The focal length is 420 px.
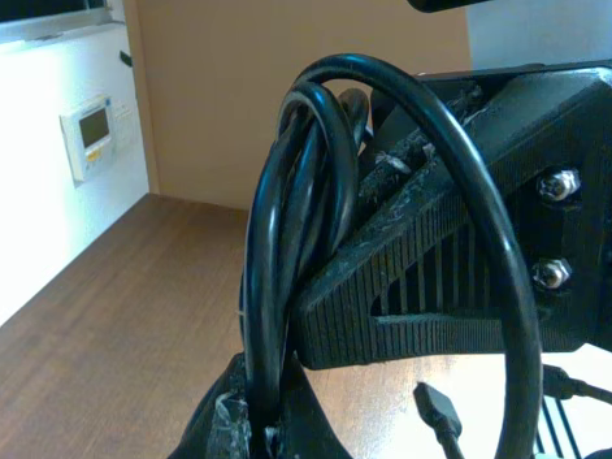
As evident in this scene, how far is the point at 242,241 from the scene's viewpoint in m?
0.856

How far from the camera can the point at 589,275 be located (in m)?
0.103

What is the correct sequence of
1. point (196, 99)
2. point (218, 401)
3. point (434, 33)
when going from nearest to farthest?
point (218, 401)
point (434, 33)
point (196, 99)

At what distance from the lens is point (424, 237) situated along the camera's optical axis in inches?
3.23

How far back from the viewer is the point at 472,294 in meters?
0.093

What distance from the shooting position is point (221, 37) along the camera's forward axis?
0.784 m

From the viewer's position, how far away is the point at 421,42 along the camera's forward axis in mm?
727

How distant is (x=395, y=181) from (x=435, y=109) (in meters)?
0.020

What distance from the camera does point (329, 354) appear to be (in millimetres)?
83

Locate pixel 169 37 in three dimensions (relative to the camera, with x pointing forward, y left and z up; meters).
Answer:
(0.804, 0.268, 0.377)

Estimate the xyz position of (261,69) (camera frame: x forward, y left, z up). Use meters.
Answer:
(0.802, 0.086, 0.306)

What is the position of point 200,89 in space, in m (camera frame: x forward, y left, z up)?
(0.846, 0.216, 0.287)

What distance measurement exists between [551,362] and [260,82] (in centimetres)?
68.0

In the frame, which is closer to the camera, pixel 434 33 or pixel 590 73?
pixel 590 73

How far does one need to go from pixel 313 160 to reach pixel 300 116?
0.012m

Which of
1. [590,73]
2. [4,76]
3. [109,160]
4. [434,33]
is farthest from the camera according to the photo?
[109,160]

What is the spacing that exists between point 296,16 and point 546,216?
0.744 m

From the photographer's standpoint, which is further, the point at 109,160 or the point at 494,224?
the point at 109,160

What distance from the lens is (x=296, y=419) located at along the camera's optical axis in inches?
2.57

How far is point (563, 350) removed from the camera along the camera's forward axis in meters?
0.108

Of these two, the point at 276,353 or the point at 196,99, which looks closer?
the point at 276,353

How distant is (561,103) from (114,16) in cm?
92.4

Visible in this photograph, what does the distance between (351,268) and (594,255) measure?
0.061 metres
